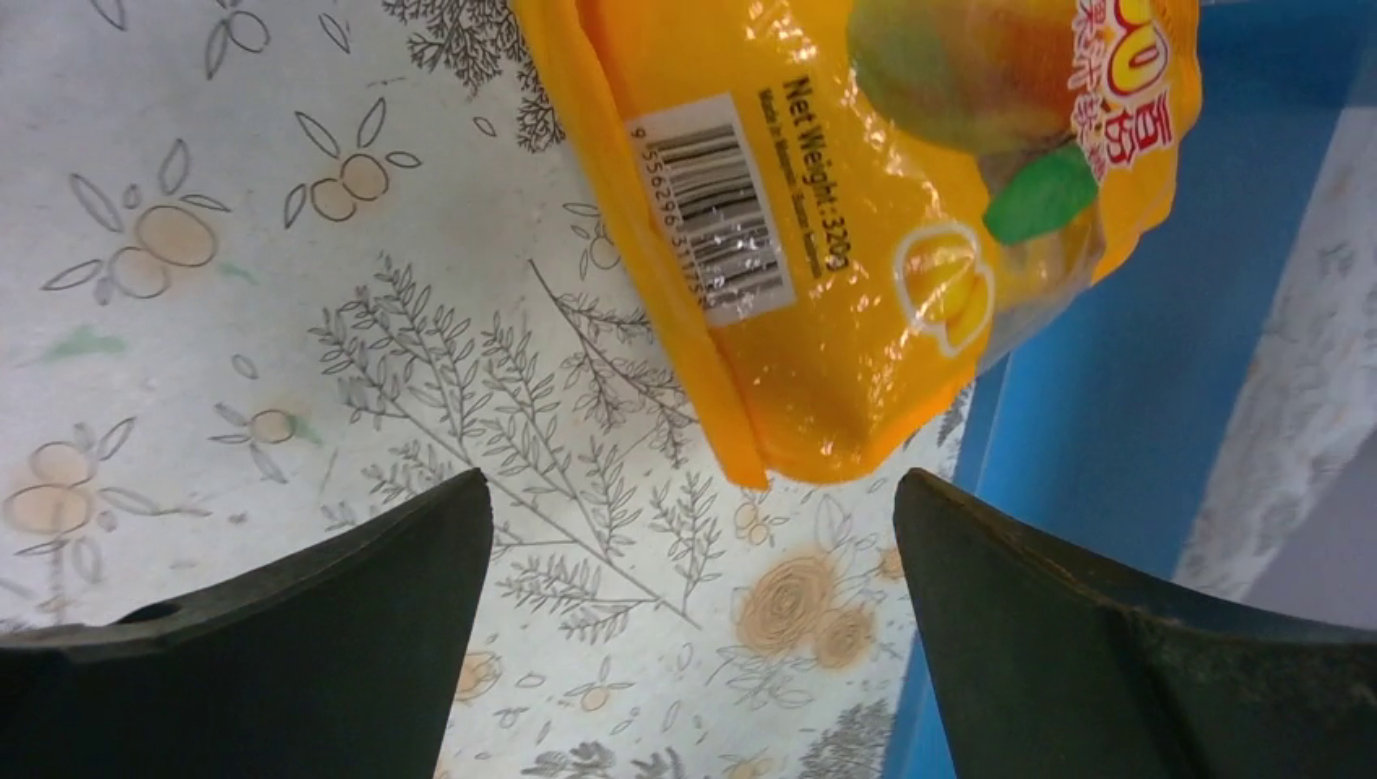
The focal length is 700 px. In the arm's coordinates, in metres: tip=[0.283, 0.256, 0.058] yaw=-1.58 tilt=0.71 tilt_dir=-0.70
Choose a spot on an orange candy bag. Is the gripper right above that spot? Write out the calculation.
Orange candy bag: at (882, 166)
Going straight down, the gripper lands at: (598, 406)
Offset right in the picture: about 0.034 m
Offset up in the picture: about 0.064 m
Picture right, in the arm's axes = (cos(yaw), sin(yaw)) = (cos(-1.58), sin(-1.58)) = (-0.009, -1.000)
Picture up, in the arm's axes = (-sin(yaw), cos(yaw)) = (1.000, -0.009)
Move = offset right * picture right + offset up * picture up = 0.034 * (-0.009, -1.000) + 0.064 * (1.000, -0.009) = (0.064, -0.035) m
Target = tip + move = (0.283, 0.256) + (0.064, -0.035) = (0.347, 0.221) m
Length of the move = sqrt(0.064^2 + (-0.035)^2) = 0.073 m
Lined up (within 0.02 m)? 0.073 >= 0.02, so no
